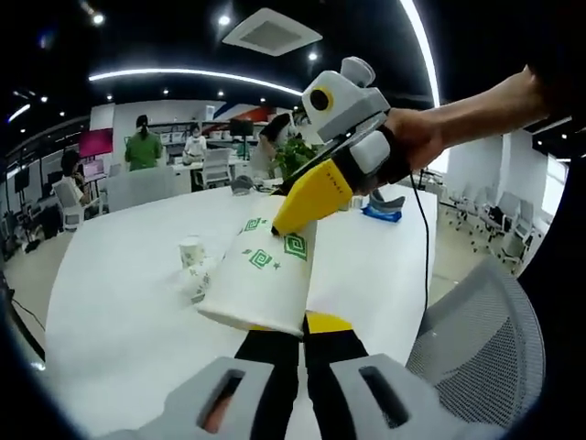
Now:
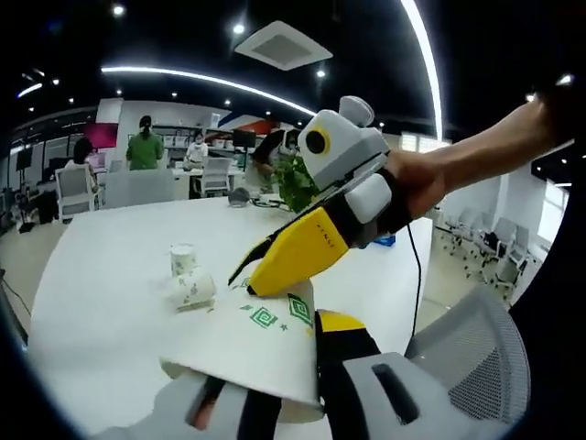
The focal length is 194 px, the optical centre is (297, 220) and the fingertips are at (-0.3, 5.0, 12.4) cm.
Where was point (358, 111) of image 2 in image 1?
[359, 71]
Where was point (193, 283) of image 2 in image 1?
[205, 272]
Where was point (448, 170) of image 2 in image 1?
[444, 128]
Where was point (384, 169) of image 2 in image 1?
[383, 126]
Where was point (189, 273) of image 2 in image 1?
[200, 263]
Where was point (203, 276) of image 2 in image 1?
[213, 265]
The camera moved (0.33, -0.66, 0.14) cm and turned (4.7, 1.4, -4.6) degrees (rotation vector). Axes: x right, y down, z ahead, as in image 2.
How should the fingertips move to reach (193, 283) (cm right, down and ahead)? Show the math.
In image 1: (205, 272)
Lens distortion: too large to triangulate
Depth ≈ 29.1 cm
Right of the camera ≈ -18.2 cm
Down from the camera ≈ 11.1 cm
From the fingertips = (right, down, depth) - fingertips = (-18.2, 11.1, 29.1) - (-0.3, 5.0, 12.4) = (-17.9, 6.1, 16.7) cm
Would closing now pinch that exact spot? no
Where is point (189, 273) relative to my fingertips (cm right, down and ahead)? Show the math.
In image 1: (200, 263)
Lens distortion: too large to triangulate
Depth ≈ 30.3 cm
Right of the camera ≈ -19.5 cm
Down from the camera ≈ 9.7 cm
From the fingertips = (right, down, depth) - fingertips = (-19.5, 9.7, 30.3) - (-0.3, 5.0, 12.4) = (-19.2, 4.7, 17.9) cm
Would closing now pinch that exact spot? no
